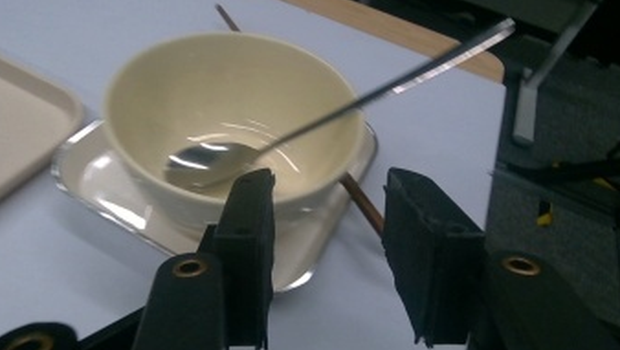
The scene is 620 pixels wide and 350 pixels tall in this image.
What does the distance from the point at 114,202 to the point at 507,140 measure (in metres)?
1.425

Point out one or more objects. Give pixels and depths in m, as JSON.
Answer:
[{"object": "bowl", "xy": [182, 94], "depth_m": 0.223}]

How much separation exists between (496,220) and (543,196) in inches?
8.64

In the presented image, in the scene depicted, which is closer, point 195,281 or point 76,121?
point 195,281

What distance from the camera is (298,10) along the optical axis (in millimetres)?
396

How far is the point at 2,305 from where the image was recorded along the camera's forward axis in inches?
6.77

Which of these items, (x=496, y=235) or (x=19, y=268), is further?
(x=496, y=235)

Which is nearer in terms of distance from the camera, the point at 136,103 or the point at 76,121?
the point at 136,103

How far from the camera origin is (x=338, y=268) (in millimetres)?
217

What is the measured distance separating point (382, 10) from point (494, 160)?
1.719 m

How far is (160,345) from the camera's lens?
0.168 ft

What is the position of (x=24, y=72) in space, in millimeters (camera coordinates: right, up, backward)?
(-184, 66, -248)

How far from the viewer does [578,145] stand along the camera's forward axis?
1.459 metres

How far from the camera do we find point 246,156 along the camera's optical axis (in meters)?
0.223

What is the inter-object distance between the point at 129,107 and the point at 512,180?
129.3 centimetres

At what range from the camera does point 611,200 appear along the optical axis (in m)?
1.279

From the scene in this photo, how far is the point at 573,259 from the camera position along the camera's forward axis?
110.9cm

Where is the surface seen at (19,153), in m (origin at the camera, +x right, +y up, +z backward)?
(-0.167, 0.013, -0.221)
